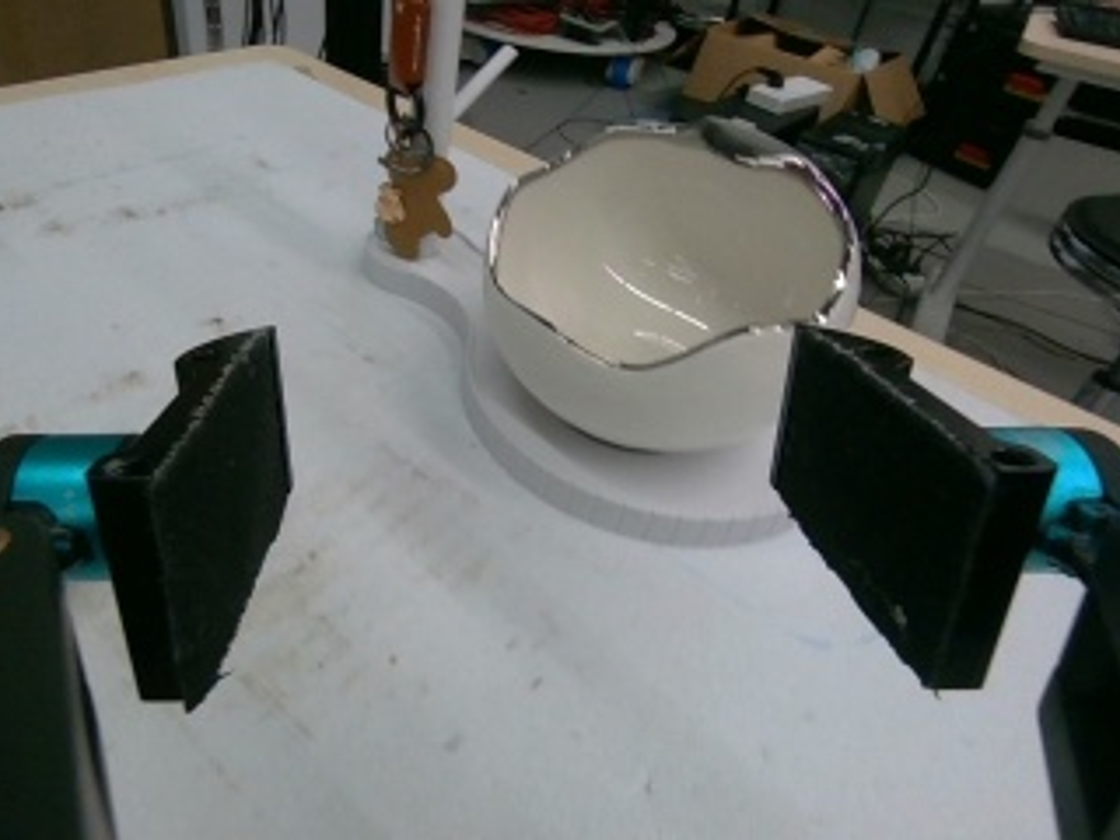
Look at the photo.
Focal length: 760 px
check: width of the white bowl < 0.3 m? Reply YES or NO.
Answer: YES
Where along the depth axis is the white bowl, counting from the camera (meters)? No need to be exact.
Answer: 0.32 m
